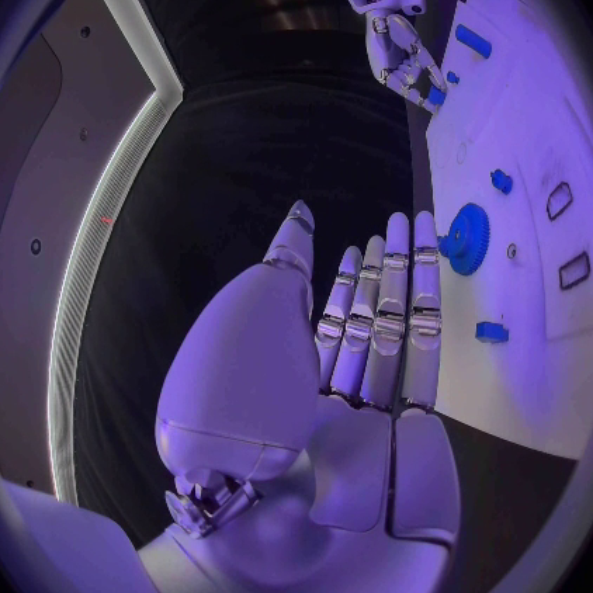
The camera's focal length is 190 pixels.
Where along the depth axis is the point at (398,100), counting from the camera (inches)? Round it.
~26 inches

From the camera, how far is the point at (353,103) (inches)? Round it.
~26 inches

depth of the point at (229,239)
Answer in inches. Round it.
~25 inches

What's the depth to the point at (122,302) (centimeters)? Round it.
~64 centimeters

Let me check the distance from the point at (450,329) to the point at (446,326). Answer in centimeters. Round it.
~1 centimeter

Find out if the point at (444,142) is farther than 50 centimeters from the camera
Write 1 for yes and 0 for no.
0

